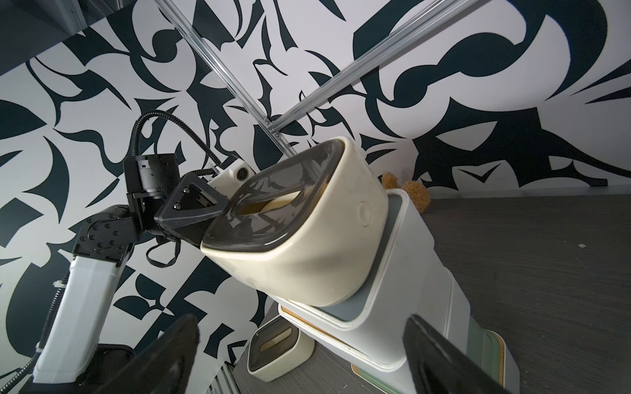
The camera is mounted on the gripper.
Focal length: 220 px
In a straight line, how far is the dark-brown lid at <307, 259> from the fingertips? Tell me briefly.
Around 41 millimeters, I'd say.

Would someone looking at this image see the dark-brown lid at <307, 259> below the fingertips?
No.

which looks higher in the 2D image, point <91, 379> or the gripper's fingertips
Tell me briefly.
In the 2D image, the gripper's fingertips appear higher than point <91, 379>.

